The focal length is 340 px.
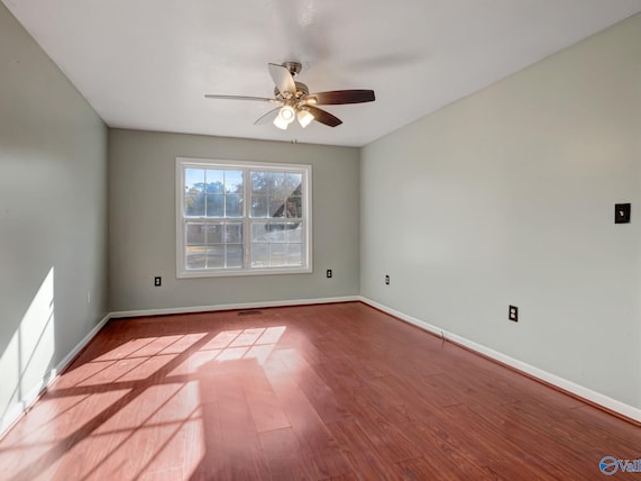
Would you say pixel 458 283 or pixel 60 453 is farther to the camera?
pixel 458 283

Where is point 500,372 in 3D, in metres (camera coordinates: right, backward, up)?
(1.41, -2.75, -1.04)

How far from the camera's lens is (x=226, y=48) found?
7.71 feet

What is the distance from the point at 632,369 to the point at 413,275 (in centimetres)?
214

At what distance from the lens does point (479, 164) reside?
10.3 ft

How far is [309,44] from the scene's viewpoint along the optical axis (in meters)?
2.32

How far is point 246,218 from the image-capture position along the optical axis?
474 centimetres

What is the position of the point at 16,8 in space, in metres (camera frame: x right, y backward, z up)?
(-1.72, -1.87, 1.31)

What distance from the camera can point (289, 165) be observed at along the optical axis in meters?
4.87

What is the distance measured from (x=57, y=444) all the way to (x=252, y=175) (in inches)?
143

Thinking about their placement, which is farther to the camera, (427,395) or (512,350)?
(512,350)

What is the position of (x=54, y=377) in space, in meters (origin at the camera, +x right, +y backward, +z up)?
(-2.00, -2.50, -1.03)

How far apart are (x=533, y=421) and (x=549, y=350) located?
0.71m

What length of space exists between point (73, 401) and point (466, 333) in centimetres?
322

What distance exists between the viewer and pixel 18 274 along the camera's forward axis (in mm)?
1968

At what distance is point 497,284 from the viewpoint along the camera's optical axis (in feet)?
9.76

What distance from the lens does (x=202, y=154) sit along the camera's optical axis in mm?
4462

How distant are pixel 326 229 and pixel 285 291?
42.9 inches

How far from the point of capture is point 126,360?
290cm

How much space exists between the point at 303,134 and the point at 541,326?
3.34m

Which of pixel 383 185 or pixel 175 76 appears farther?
pixel 383 185

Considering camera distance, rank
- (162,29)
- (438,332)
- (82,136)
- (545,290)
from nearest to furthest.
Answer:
(162,29)
(545,290)
(82,136)
(438,332)

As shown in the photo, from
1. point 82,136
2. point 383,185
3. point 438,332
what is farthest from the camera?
point 383,185
